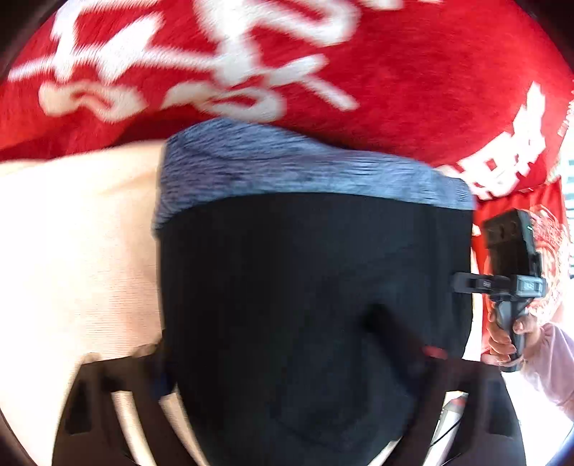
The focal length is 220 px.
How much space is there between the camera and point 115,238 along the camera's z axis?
104 millimetres

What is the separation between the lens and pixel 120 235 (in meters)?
0.11

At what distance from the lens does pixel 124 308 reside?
0.10 m

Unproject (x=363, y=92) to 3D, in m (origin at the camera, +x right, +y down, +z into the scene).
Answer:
(0.050, -0.097, 0.113)

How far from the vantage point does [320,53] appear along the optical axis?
80 mm

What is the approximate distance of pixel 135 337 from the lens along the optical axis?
10.2 cm

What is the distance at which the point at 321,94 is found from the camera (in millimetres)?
113

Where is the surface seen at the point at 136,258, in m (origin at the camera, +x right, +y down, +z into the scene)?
(-0.090, 0.010, 0.110)

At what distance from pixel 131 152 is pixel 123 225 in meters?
0.05

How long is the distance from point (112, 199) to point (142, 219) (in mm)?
26

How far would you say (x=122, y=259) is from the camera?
105mm

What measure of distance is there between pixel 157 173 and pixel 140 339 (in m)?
0.10

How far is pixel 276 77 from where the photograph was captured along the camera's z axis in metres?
0.09

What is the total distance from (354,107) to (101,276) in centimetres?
19.7

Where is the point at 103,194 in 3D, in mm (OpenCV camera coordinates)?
(-115, -30, 101)

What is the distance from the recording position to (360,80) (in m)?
0.10
